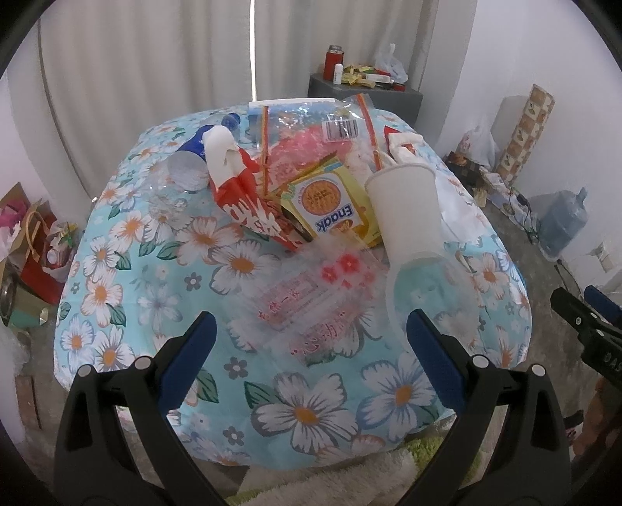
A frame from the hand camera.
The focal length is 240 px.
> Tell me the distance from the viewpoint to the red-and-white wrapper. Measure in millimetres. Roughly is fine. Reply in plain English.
184 mm.
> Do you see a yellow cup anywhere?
no
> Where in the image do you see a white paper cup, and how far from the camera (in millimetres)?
(x=404, y=202), 200 mm
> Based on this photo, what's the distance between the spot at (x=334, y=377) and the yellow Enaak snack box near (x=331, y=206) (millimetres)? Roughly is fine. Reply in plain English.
approx 166 mm
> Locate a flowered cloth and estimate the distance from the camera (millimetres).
(x=241, y=269), 223 mm
